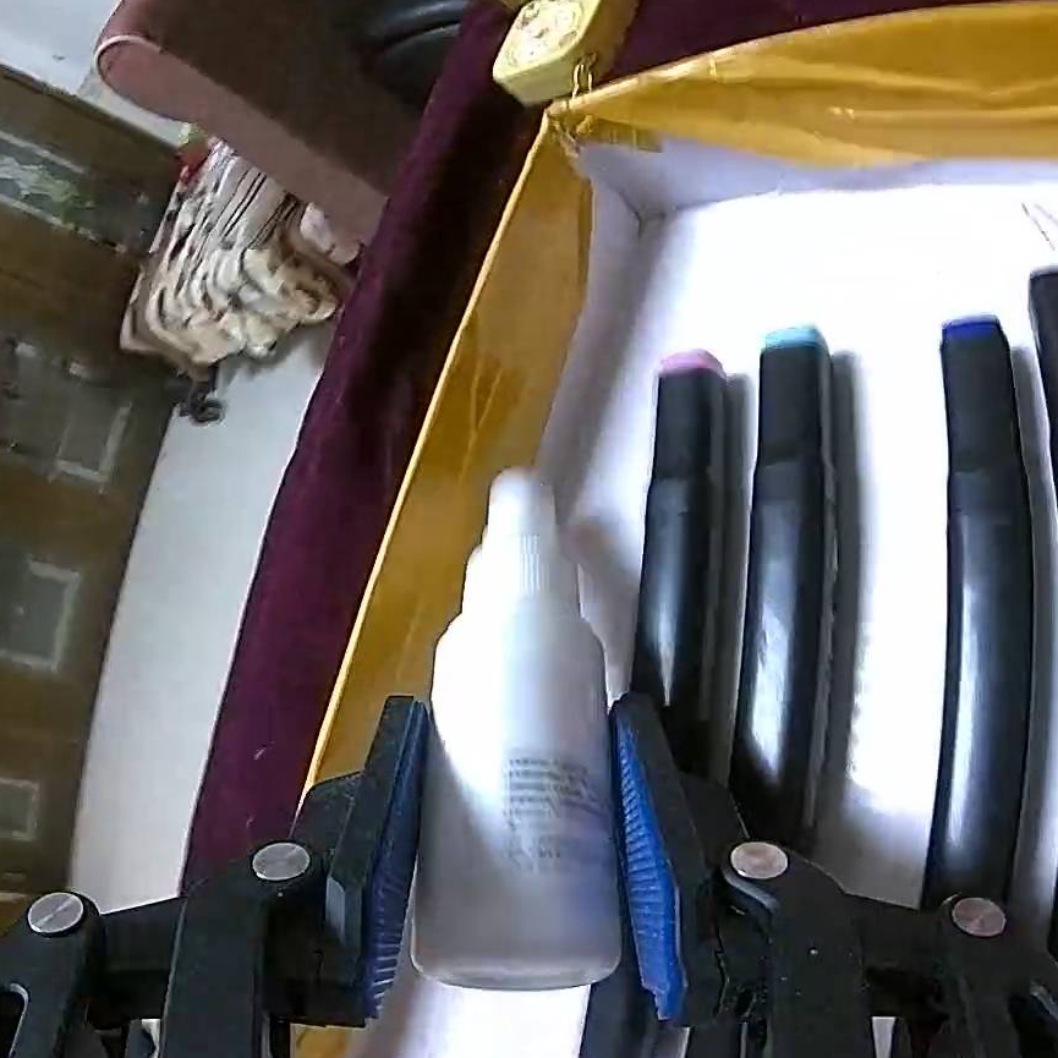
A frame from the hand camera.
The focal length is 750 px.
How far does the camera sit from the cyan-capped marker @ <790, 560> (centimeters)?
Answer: 12.2 centimeters
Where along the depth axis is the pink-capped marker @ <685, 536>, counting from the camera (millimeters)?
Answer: 137 millimeters
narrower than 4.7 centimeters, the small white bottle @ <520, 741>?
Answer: yes
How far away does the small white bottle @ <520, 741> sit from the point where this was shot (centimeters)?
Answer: 10.4 centimeters
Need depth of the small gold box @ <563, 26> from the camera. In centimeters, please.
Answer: 22.1 centimeters
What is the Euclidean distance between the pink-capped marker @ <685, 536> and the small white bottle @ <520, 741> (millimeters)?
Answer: 54 millimeters
